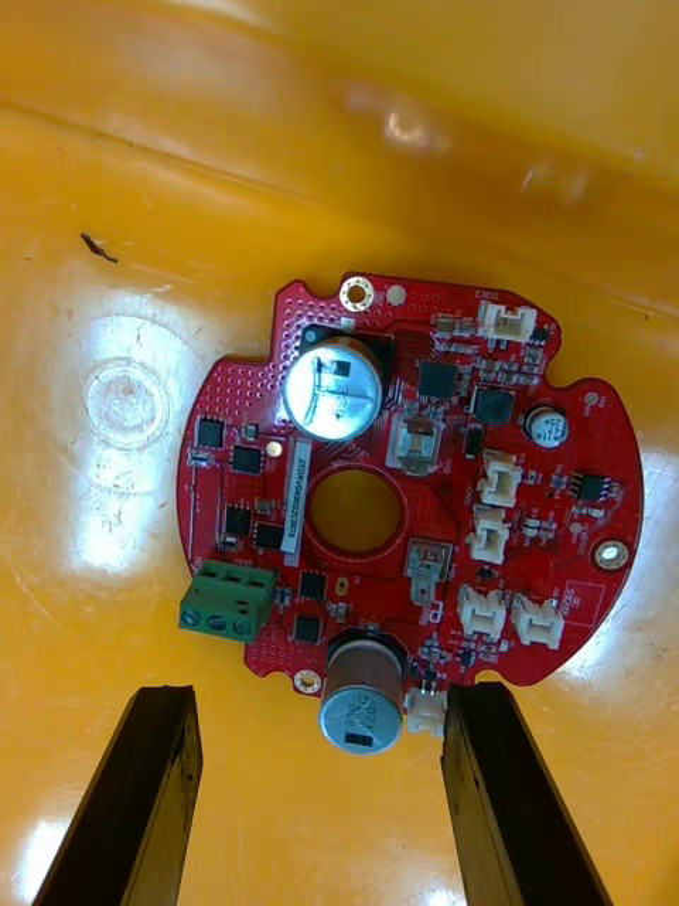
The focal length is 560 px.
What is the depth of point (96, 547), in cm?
12.2
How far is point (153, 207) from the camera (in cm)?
10.1
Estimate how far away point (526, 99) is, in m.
0.097
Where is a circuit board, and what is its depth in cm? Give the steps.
Pixel: (515, 520)
Opposite edges: (180, 460), (641, 508)
Apparent size = √((641 - 180)² + (508 - 460)²) = 463 px
Real size ≈ 8.9 cm
Distance from the camera = focal length · real size / apparent size = 560 · 8.9 / 463 = 10.8 cm
